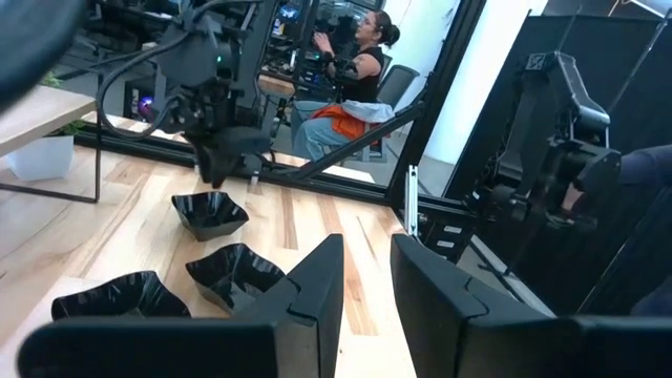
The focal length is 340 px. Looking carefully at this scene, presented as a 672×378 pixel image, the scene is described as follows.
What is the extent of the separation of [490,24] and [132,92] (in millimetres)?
3337

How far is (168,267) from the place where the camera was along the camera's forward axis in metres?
0.410

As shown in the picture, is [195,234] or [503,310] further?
[195,234]

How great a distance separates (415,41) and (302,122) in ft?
9.565

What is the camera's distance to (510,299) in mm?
65

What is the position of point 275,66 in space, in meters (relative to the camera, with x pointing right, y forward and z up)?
(-0.420, 2.286, 0.849)

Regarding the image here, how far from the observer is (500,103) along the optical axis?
291.2cm

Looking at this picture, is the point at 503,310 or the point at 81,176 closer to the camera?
the point at 503,310

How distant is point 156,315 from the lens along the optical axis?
0.335 m

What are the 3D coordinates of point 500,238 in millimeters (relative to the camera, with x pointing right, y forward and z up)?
(1308, 2732, -372)

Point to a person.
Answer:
(352, 63)

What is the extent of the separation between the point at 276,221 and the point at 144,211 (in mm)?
199

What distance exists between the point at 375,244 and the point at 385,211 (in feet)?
0.509

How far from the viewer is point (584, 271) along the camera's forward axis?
81.68 inches

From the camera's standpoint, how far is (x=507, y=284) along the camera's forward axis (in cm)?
247.3

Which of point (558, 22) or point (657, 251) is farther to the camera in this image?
point (558, 22)

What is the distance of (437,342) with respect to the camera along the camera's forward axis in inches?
2.78

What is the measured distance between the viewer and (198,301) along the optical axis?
0.377m
